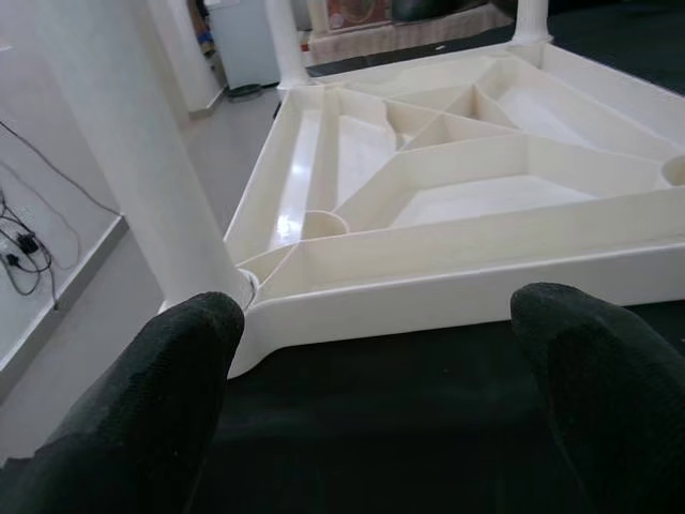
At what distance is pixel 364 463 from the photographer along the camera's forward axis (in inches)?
6.94

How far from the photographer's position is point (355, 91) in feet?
1.707

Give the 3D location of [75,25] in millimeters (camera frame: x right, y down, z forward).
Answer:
(-83, -69, 129)

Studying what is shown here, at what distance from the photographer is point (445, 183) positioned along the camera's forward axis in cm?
33.7

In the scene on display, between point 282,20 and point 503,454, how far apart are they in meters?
0.571

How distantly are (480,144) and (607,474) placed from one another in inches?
11.38

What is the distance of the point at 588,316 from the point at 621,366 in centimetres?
1.1

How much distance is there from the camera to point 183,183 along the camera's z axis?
165mm

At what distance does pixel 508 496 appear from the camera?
6.53 inches

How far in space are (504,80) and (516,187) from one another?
0.257m

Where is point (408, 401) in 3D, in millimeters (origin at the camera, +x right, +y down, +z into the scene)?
(25, 64, 191)

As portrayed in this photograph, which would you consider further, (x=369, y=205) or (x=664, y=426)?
(x=369, y=205)

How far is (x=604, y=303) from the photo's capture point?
0.256 ft

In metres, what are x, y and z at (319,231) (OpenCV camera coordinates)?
(-0.019, -0.014, 0.263)

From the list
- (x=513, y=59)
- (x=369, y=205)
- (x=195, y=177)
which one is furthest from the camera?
(x=513, y=59)

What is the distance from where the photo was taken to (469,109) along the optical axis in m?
0.455

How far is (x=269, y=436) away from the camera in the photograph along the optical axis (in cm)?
18.9

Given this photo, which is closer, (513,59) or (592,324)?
(592,324)

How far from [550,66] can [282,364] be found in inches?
19.47

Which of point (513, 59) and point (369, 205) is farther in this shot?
point (513, 59)

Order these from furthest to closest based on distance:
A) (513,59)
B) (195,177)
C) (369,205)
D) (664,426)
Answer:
(513,59)
(369,205)
(195,177)
(664,426)

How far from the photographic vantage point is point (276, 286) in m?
0.222

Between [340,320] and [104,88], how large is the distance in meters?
0.134
